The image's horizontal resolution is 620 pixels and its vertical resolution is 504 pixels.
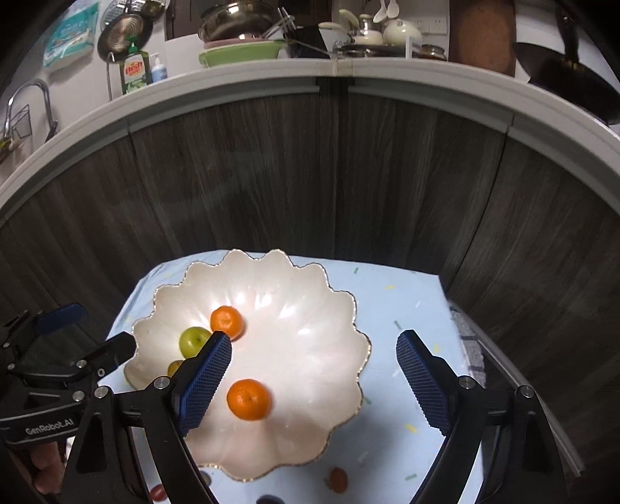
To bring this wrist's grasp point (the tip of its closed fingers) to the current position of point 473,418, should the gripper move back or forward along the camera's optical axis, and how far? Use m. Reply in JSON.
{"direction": "back", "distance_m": 0.080}

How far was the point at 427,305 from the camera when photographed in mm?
327

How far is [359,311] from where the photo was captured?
1.090 feet

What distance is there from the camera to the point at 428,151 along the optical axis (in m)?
0.320

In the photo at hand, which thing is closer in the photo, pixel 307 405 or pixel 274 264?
pixel 307 405

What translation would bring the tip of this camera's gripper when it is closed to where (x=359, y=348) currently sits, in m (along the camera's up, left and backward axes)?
(-0.047, -0.046, -0.102)

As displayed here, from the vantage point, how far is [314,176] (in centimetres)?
56.1

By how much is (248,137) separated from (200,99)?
130 mm

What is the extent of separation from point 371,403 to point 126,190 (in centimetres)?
53.9

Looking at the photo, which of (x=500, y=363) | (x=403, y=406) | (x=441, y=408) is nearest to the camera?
(x=441, y=408)

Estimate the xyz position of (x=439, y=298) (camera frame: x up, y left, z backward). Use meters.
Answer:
(-0.050, -0.196, -0.333)

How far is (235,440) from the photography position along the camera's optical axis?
0.651ft

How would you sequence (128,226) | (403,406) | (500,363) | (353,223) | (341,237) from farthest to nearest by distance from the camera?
1. (341,237)
2. (353,223)
3. (128,226)
4. (500,363)
5. (403,406)

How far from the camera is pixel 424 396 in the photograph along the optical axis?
77 mm

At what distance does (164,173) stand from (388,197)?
0.450 metres

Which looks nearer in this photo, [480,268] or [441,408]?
[441,408]

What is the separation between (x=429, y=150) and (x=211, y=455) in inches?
19.36

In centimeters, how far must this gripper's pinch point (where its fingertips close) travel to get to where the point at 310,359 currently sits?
16.7

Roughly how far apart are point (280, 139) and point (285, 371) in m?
0.442

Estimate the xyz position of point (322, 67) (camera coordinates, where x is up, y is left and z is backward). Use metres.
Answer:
(0.407, -0.018, -0.364)

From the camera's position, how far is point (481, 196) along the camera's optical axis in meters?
0.268

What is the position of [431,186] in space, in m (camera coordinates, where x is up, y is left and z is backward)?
(0.133, -0.195, -0.346)

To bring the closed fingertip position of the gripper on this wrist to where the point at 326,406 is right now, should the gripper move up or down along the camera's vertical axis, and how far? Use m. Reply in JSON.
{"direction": "down", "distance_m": 0.109}

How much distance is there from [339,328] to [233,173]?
378 millimetres

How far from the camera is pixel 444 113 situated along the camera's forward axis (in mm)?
258

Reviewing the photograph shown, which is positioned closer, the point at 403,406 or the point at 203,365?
the point at 203,365

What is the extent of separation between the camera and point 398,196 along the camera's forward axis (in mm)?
427
